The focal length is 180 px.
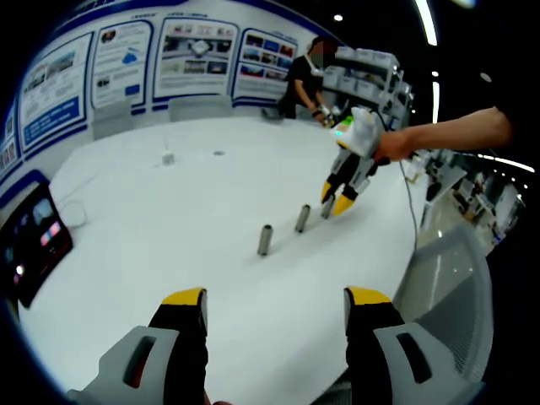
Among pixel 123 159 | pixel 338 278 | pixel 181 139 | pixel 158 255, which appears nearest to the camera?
pixel 158 255

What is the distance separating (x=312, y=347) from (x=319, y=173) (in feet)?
1.620

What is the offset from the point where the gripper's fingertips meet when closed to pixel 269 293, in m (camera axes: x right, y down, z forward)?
(-0.008, 0.057, 0.105)

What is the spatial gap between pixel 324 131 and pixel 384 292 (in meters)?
1.245

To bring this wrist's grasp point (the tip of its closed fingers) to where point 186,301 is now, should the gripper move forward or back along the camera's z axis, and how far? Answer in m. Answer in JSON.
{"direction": "back", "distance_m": 0.036}

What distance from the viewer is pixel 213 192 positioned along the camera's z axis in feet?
1.225

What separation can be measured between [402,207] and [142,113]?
7.655 ft

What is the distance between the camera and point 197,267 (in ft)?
0.752

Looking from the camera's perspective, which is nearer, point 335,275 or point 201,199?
point 335,275

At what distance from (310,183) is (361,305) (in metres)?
0.430

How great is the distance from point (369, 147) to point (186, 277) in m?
0.345

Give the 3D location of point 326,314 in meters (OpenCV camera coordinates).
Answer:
(0.074, 0.146, 0.204)

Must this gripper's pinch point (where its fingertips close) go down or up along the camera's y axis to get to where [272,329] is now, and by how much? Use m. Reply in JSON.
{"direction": "down", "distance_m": 0.090}

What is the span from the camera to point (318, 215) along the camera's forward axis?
0.378m

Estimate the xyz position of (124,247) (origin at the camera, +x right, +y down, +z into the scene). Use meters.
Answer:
(-0.244, 0.067, 0.214)

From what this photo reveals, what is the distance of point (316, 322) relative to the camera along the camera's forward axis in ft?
0.634

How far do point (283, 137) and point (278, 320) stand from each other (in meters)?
0.791

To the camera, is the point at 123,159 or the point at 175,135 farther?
the point at 175,135

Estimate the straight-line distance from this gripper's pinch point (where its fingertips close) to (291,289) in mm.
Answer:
130

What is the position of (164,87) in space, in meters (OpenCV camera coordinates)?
(-1.187, -1.316, 1.381)

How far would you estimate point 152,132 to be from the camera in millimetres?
679

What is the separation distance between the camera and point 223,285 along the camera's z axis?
0.217 meters

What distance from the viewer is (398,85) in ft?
6.147

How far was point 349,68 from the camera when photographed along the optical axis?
2.141 metres

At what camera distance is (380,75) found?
5.841 ft

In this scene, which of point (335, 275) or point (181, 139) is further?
point (181, 139)

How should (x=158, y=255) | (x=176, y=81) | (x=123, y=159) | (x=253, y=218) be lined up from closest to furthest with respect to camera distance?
(x=158, y=255) < (x=253, y=218) < (x=123, y=159) < (x=176, y=81)
